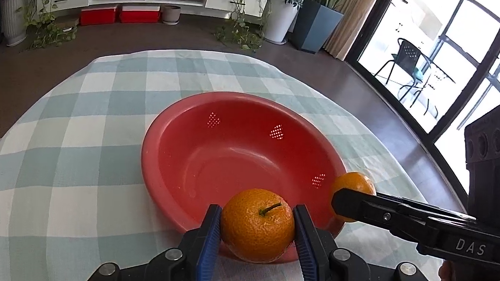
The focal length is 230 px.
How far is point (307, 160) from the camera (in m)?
0.26
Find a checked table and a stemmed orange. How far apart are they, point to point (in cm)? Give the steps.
Checked table: at (62, 175), depth: about 17.1 cm
Stemmed orange: at (257, 230), depth: about 10.1 cm
Gap across the image: about 20.1 cm
Depth gap = 17.1 - 10.1 = 7.0 cm
Distance = sqrt(gap across the image^2 + depth gap^2) = sqrt(20.1^2 + 7.0^2) = 21.3 cm
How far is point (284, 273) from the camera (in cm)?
19.5
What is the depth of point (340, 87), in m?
1.84
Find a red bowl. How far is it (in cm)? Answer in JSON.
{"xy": [190, 153], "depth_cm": 24.1}
